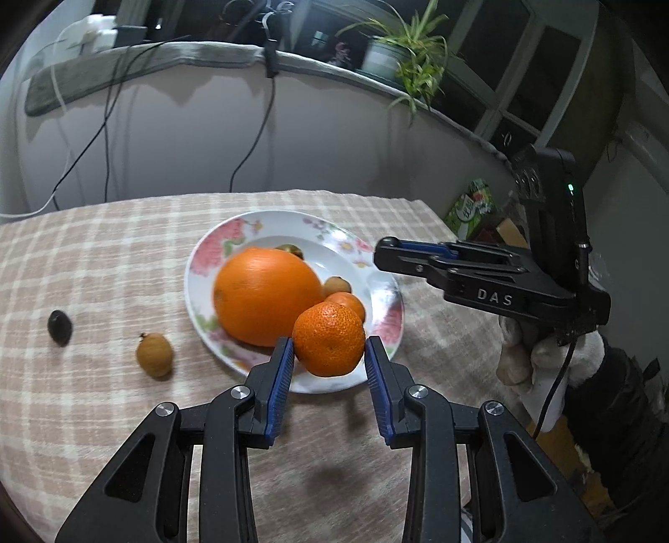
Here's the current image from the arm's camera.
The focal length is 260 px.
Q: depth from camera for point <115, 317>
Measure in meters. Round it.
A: 0.15 meters
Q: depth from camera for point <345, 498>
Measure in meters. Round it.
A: 0.12 meters
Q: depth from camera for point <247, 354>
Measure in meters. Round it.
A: 0.15 meters
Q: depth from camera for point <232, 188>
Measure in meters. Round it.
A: 0.46 meters
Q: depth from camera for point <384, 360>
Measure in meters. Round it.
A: 0.10 meters
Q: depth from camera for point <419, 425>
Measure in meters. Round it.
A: 0.07 meters
